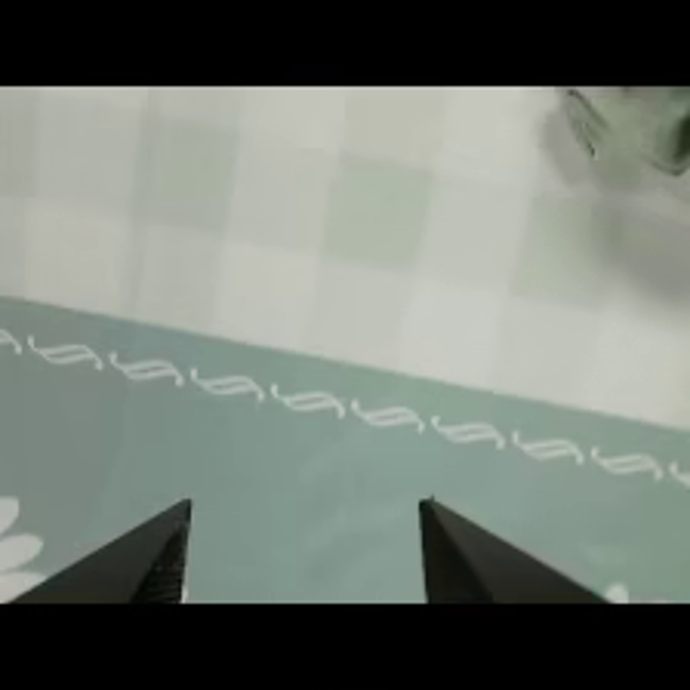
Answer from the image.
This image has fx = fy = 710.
- Camera-to-point at x=642, y=460 range? A rough figure will do.
- The depth at the point at x=642, y=460 is 30 cm.
- What distance is the point at x=223, y=463 from the camera at? A rough figure will do.
- The estimated depth of the point at x=223, y=463 from the camera is 31 cm.
- If I'm looking through this camera, how far away is the point at x=663, y=284? A rough figure will do.
- The z-distance from the camera to the point at x=663, y=284 is 29 cm.
- what is distance of the point at x=435, y=438 to the camera
A rough figure will do.
- The point at x=435, y=438 has a depth from the camera of 30 cm.
- Please report the distance between the lens and the point at x=235, y=124. A rough figure will do.
- The point at x=235, y=124 has a depth from the camera of 28 cm.
